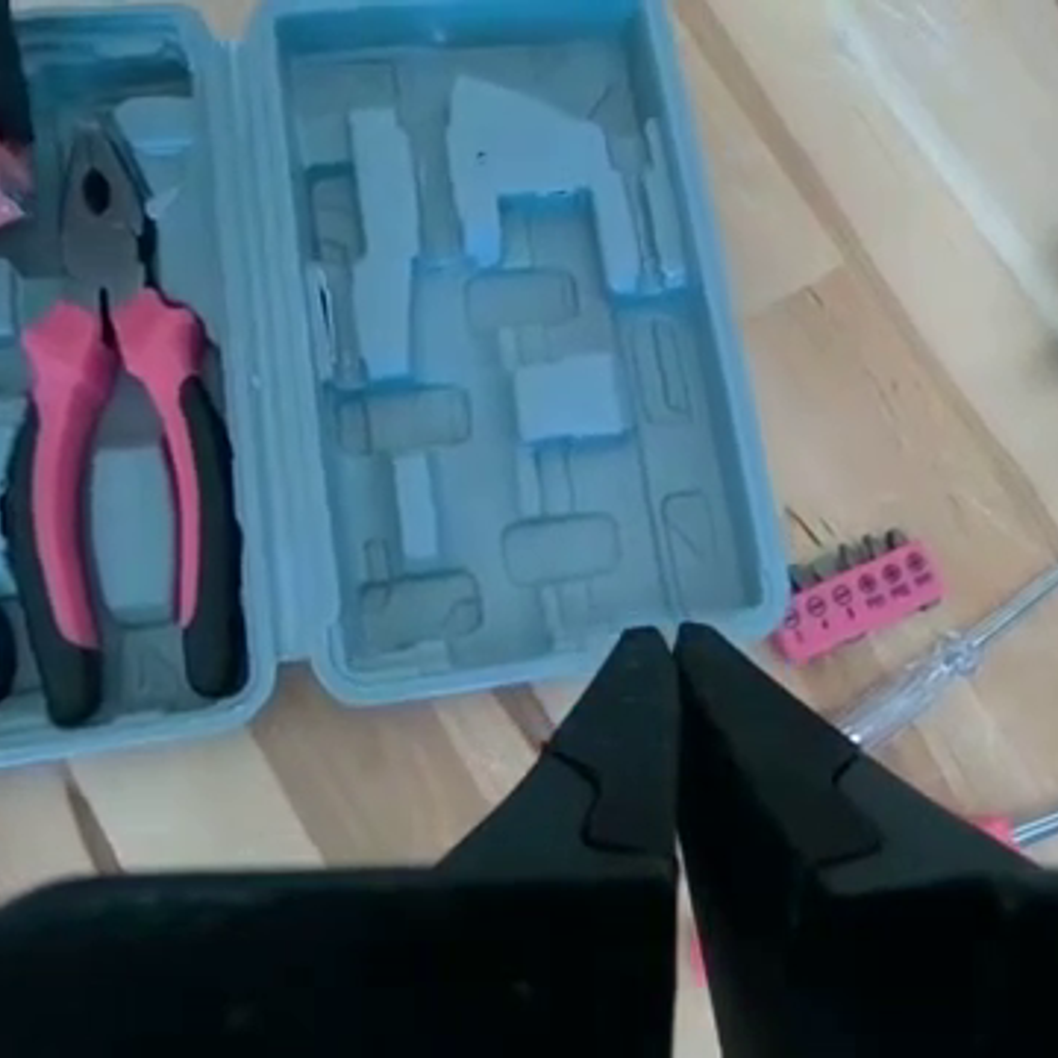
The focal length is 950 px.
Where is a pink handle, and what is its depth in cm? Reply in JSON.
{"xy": [63, 348], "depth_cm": 24.3}
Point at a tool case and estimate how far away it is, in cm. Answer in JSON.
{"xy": [415, 160], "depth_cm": 27.2}
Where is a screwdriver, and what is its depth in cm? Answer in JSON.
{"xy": [906, 695], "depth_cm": 26.5}
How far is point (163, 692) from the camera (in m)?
0.239
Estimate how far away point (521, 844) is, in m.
0.061
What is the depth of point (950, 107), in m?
0.308
